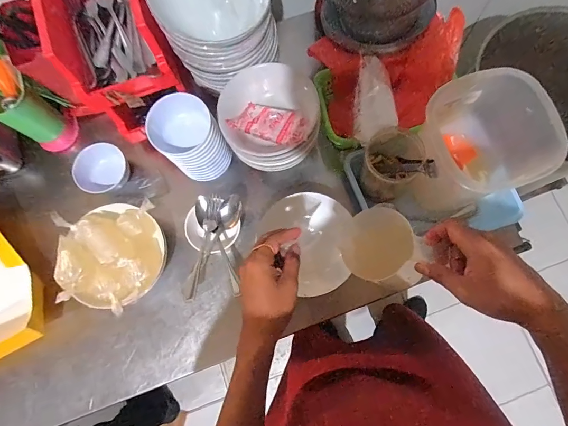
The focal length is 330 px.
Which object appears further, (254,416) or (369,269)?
(369,269)

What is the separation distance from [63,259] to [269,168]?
35.5 cm

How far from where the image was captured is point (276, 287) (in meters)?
0.380

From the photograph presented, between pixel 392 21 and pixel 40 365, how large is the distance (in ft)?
2.700

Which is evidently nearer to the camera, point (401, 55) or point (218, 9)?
point (218, 9)

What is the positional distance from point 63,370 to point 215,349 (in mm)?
258

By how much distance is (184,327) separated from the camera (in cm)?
58.5

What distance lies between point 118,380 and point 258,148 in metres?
0.456

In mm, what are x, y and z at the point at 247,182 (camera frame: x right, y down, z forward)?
(-68, -58, 639)

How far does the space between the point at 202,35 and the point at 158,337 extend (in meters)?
0.506

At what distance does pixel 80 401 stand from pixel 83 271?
0.222 meters

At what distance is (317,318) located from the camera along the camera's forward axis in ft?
1.670

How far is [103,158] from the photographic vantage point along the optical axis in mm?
622

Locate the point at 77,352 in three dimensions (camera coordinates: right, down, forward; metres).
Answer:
(-0.348, 0.238, 0.589)

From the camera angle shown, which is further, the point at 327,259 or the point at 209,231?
the point at 209,231

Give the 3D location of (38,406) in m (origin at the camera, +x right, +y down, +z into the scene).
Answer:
(-0.397, 0.315, 0.567)

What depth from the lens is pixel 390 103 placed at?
1.789 ft

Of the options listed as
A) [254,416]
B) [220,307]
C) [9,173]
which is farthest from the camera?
[9,173]

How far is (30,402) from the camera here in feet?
1.853

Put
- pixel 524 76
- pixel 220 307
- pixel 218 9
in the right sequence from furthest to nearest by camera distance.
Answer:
pixel 220 307 > pixel 218 9 > pixel 524 76

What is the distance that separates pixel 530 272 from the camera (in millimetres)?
311

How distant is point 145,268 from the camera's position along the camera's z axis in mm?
562

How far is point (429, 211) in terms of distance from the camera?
0.601m
